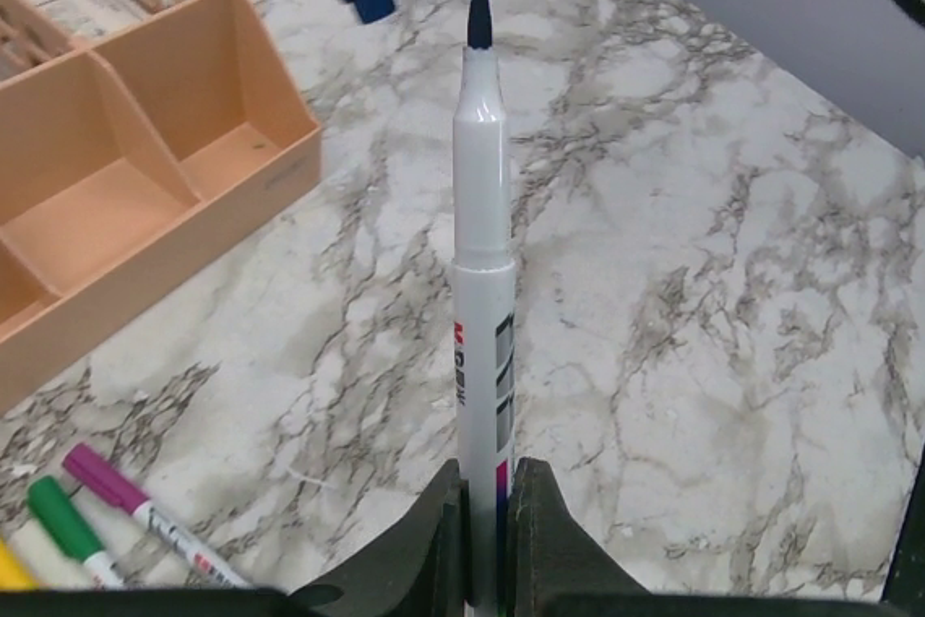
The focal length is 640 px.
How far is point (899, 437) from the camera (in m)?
0.434
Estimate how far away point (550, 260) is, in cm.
41.5
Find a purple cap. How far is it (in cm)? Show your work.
Pixel: (85, 465)
Edge pixels: (70, 451), (135, 507)
Span in pixels = sqrt((135 - 70)**2 + (507 - 451)**2) = 86 px
True span ~ 3.8 cm
Depth = focal length * true span / span in pixels = 640 * 3.8 / 86 = 28.3 cm
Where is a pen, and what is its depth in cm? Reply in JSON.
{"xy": [484, 267], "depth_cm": 9.5}
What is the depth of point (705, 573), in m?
0.350
